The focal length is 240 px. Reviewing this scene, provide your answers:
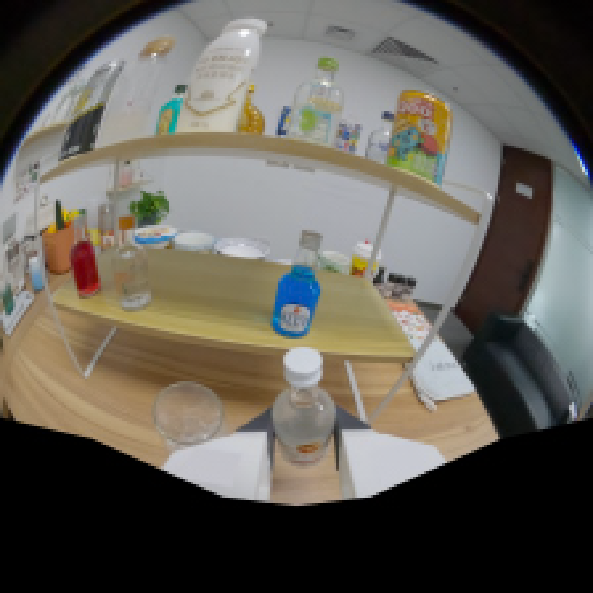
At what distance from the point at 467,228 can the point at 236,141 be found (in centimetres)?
285.0

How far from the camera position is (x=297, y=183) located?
5.813ft

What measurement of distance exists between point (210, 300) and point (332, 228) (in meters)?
1.902

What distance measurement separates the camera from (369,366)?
0.435 m

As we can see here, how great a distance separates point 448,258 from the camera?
2.215m

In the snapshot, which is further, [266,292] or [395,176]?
[266,292]

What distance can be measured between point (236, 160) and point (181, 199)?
0.605 metres

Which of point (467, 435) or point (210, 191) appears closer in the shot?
point (467, 435)

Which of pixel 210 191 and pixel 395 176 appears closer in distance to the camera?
pixel 395 176

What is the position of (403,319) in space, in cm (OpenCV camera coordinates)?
(31.6, 6.2, 63.1)

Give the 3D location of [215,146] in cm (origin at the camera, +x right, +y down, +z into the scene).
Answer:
(-5.2, -9.7, 11.8)

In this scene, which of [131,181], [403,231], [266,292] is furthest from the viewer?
[403,231]

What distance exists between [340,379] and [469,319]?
280.6 centimetres

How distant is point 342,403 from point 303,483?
155 mm

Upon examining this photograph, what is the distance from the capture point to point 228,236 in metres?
1.966

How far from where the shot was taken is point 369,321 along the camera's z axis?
0.279 metres

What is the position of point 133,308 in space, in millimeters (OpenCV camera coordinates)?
(-170, 11, 198)

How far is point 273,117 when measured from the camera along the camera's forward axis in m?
1.444

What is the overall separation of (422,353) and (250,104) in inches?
13.85

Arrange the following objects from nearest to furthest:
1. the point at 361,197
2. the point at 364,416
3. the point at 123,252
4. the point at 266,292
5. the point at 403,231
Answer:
the point at 123,252 → the point at 266,292 → the point at 364,416 → the point at 361,197 → the point at 403,231

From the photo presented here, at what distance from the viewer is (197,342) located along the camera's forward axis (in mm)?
201

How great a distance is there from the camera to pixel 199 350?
38.2 centimetres

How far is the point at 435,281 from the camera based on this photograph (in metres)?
2.371
